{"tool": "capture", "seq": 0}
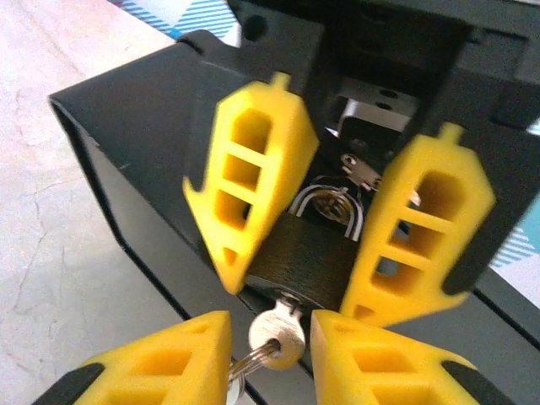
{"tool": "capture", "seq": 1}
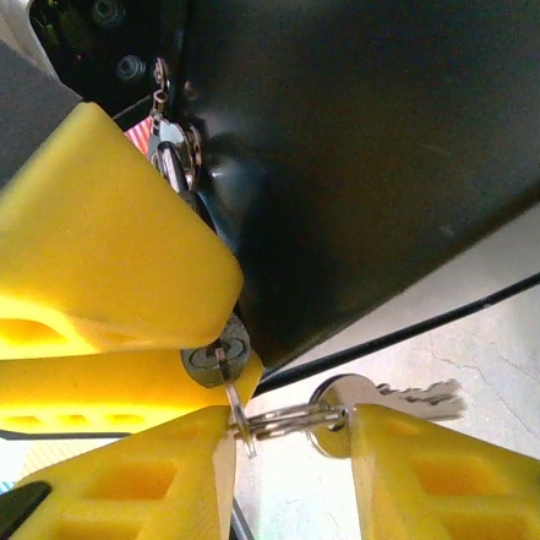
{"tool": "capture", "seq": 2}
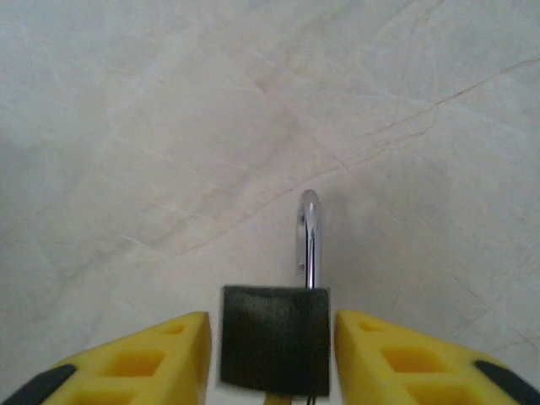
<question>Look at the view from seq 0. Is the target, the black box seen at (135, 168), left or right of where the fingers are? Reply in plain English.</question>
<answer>Left for the black box seen at (135, 168).</answer>
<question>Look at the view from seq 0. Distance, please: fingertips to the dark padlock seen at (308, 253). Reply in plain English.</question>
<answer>2.3cm in a straight line.</answer>
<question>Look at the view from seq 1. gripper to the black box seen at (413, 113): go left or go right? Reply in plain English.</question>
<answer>Looks like right.</answer>
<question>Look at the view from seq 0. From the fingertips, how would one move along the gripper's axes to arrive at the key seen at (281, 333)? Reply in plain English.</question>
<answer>0.3cm to the right, 0.3cm down and 0.1cm forward from the fingertips.</answer>
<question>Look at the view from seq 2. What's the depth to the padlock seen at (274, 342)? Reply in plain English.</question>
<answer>The depth is 8.5cm.</answer>
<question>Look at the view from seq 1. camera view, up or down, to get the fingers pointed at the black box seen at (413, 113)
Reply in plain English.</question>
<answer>Nudge it up.</answer>
